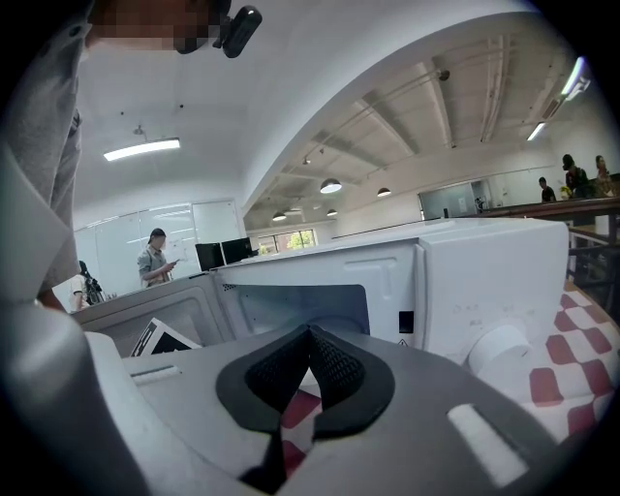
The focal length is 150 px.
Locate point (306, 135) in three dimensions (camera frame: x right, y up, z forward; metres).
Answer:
(-0.045, 1.148, 1.234)

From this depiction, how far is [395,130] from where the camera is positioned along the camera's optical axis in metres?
2.683

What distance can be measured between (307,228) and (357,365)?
16.307 feet

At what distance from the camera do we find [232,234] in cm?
275.5

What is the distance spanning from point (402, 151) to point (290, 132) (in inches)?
161.16

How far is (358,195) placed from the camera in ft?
16.501

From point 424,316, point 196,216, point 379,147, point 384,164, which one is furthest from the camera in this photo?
point 384,164

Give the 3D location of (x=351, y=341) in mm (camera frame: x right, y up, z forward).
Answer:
(25, -57, 81)

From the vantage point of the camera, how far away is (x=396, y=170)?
4.024 meters

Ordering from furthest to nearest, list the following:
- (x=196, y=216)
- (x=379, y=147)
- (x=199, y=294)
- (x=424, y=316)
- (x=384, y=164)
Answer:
(x=384, y=164) > (x=379, y=147) > (x=196, y=216) > (x=199, y=294) > (x=424, y=316)

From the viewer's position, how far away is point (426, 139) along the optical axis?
9.229ft

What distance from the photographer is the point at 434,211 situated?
3618 mm

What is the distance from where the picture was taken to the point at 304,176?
385.2 cm

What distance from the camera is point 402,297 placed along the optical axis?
0.312 feet

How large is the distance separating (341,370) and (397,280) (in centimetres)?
7.1

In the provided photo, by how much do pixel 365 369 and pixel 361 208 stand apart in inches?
210.94

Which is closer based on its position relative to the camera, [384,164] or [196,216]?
[196,216]

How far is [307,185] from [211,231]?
327.6cm

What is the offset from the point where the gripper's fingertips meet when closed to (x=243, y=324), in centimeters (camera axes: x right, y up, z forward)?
(-14.1, -10.9, 17.8)

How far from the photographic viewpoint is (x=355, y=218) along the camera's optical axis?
199.14 inches

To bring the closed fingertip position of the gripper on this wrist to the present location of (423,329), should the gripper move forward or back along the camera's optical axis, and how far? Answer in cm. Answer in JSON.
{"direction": "back", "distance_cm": 3.1}

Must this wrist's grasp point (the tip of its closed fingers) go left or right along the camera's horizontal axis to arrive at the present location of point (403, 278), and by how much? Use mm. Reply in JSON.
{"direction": "right", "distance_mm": 72}

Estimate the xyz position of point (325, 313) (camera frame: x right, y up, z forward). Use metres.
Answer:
(0.043, -0.182, 0.403)

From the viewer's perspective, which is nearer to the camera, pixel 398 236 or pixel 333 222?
pixel 398 236

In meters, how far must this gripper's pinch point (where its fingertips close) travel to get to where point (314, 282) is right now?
0.039

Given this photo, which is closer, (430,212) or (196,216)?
(196,216)

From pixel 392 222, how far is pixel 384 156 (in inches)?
81.92
